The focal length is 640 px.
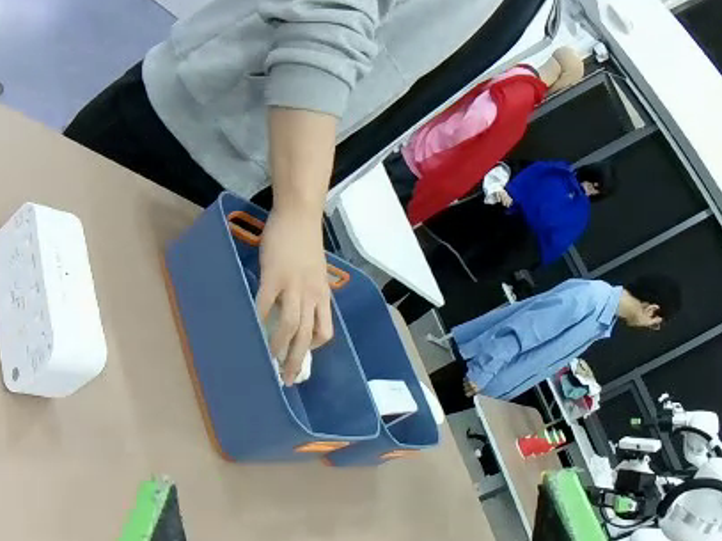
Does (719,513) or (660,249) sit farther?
(660,249)

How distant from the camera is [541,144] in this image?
480.6cm

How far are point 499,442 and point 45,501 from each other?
6.347 feet

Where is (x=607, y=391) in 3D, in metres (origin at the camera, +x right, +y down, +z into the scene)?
(1.723, 0.822, 4.211)

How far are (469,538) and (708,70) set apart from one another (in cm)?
445.2

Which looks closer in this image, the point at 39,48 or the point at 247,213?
the point at 247,213

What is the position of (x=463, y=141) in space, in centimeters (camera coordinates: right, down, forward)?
(42.7, -54.4, 263.3)

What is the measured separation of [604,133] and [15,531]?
4.857 meters

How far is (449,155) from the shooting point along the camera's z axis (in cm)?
269.0

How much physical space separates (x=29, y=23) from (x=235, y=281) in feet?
6.958

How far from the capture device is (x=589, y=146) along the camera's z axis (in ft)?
15.151

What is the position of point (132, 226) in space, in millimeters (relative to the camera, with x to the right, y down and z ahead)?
(-239, -49, 644)

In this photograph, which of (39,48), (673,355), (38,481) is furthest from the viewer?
(673,355)

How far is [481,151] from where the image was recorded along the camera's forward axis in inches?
105.37

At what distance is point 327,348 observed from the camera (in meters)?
0.774

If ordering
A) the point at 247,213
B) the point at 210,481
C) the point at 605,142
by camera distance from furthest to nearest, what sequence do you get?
the point at 605,142 > the point at 247,213 > the point at 210,481

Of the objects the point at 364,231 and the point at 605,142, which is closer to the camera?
the point at 364,231

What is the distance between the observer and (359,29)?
65.7 centimetres

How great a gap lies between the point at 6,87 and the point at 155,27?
4.625ft

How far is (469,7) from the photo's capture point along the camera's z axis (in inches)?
28.65

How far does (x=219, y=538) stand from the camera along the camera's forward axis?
519mm

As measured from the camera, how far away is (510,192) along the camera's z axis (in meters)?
3.216

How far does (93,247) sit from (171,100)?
0.918 feet
